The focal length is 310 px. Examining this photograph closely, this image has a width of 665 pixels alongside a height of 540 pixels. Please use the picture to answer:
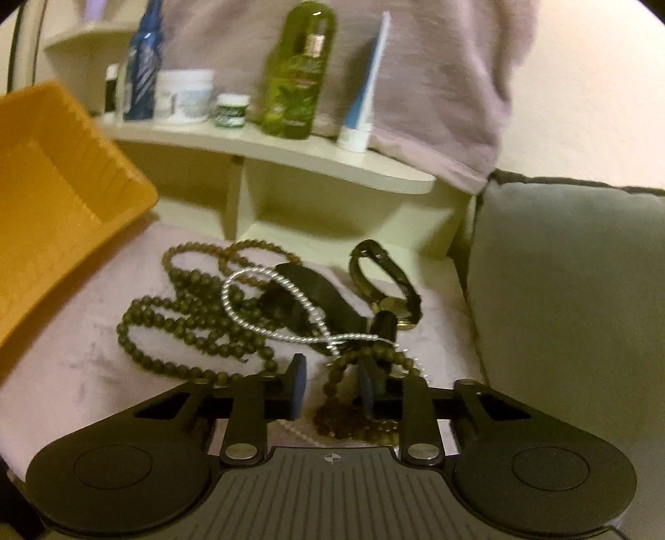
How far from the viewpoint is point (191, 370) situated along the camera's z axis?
0.16 m

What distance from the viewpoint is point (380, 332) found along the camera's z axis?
212mm

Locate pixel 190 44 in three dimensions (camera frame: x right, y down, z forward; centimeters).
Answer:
(-15.7, -26.8, 23.8)

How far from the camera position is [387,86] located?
9.87 inches

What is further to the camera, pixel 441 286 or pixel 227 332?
pixel 441 286

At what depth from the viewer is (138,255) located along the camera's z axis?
0.23 meters

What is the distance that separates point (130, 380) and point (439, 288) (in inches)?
11.26

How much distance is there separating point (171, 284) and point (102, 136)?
18.0cm

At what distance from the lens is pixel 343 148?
0.27 m

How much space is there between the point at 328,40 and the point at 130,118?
22.9 centimetres

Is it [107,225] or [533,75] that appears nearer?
[107,225]

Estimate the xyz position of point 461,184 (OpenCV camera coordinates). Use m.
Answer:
(0.131, -0.103, 0.284)

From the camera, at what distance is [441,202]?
12.76 inches

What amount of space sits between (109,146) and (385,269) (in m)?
0.29

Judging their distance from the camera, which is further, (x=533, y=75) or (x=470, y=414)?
(x=533, y=75)

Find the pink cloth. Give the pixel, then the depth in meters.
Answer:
[82,365], 0.143 meters

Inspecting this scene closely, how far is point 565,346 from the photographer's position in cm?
14.3

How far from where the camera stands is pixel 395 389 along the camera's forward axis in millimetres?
90
